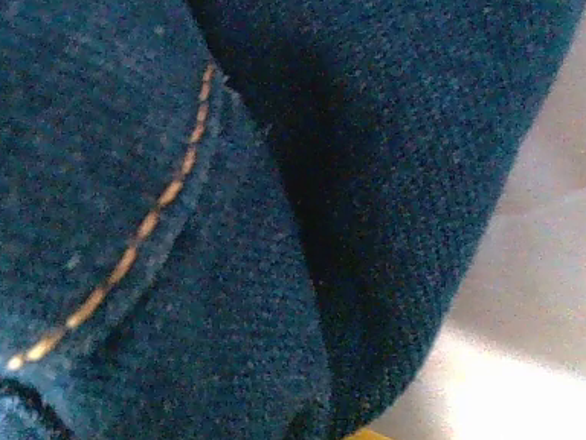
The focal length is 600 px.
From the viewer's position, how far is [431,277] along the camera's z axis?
79mm

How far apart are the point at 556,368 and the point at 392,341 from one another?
1.62 inches

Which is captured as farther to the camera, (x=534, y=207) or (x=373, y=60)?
(x=534, y=207)

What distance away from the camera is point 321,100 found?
0.086 meters

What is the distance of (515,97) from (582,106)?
0.024m

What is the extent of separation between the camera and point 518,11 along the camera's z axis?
3.17 inches

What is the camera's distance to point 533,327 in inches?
4.20

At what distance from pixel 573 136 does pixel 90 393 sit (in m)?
0.084

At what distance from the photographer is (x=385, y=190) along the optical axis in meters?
0.080

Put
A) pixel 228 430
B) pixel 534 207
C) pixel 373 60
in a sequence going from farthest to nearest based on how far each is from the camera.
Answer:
pixel 534 207 → pixel 373 60 → pixel 228 430

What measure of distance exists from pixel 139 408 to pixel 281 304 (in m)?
0.020

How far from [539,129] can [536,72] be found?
2.2cm

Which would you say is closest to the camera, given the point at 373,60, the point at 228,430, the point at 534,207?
the point at 228,430

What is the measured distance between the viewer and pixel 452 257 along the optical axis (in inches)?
3.13

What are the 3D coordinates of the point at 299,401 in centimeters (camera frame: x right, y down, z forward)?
(0.1, 2.0, 6.6)

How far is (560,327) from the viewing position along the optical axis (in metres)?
0.104

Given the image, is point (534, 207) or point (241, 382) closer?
point (241, 382)

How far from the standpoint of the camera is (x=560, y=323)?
10.4cm

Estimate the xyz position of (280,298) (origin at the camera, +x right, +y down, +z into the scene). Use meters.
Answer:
(-0.002, 0.009, 0.066)

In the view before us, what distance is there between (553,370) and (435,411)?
0.079 feet

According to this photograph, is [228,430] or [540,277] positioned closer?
[228,430]

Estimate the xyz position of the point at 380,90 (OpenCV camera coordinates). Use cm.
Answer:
(1.1, -1.7, 8.1)

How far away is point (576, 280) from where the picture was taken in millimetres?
102
